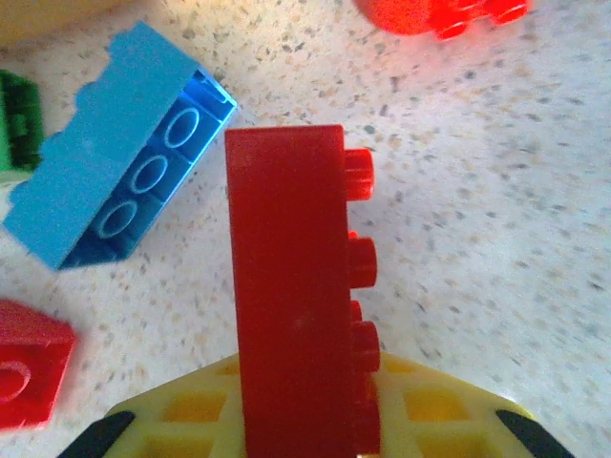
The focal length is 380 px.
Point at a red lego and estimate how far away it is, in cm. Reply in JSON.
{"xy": [36, 343], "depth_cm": 11.2}
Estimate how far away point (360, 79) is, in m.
0.11
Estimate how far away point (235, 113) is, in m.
0.12
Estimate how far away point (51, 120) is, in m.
0.12
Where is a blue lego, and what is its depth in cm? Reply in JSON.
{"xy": [145, 121], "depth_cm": 8.9}
